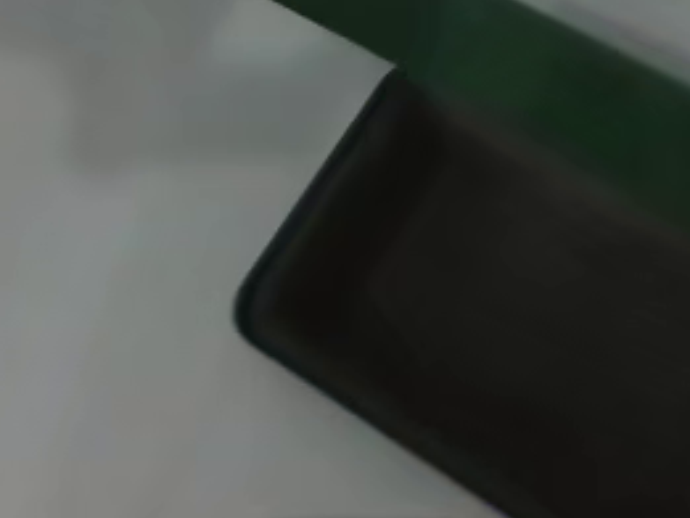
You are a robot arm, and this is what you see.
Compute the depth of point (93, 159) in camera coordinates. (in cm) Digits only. 32.4
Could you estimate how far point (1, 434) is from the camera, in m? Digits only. 0.312
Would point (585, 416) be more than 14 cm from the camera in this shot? yes
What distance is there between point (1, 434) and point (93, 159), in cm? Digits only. 5.7
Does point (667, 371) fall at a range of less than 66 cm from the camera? yes
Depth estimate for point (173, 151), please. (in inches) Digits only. 12.5
